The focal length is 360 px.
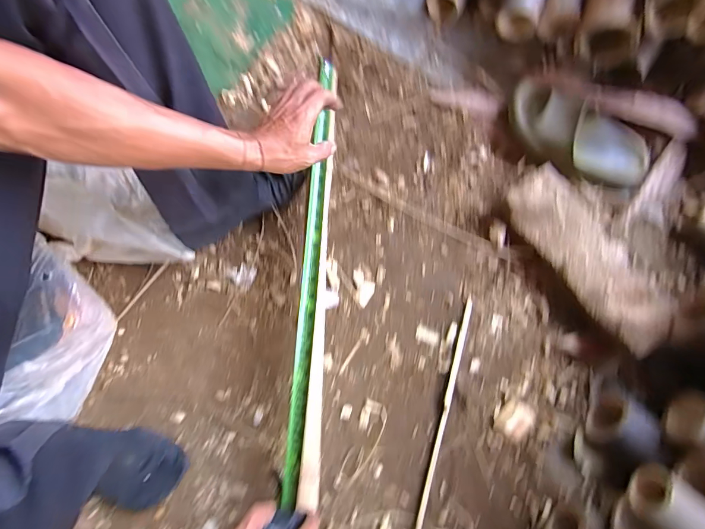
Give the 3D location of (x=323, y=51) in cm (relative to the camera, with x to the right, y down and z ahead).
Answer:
(-5.2, -38.6, 65.9)

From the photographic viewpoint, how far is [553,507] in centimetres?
50.4

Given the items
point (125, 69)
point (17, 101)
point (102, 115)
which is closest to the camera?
point (17, 101)

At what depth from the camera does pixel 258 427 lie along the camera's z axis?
527 mm

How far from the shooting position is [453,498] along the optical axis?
1.690 ft

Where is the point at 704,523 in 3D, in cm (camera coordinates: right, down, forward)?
(35.0, 25.9, 36.2)

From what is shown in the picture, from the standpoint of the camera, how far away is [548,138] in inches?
23.14

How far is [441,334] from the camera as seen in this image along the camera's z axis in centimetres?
56.6

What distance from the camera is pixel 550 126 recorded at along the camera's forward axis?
0.582 m

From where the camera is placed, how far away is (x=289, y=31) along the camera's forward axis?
0.660 m

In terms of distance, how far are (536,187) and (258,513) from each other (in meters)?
0.559

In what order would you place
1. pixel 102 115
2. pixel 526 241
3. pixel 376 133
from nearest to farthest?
pixel 102 115 < pixel 526 241 < pixel 376 133

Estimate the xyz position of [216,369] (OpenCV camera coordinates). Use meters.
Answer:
(-0.207, 0.159, 0.550)

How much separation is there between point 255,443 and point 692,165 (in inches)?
31.67

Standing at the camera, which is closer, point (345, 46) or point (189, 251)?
point (189, 251)

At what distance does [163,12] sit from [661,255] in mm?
759

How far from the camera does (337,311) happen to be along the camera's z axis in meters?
0.574

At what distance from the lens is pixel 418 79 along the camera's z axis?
637mm

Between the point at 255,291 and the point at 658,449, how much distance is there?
585mm

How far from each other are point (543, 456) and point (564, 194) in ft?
1.291

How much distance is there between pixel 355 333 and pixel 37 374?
16.24 inches

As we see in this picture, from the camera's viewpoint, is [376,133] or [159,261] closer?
[159,261]

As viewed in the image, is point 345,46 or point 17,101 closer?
point 17,101
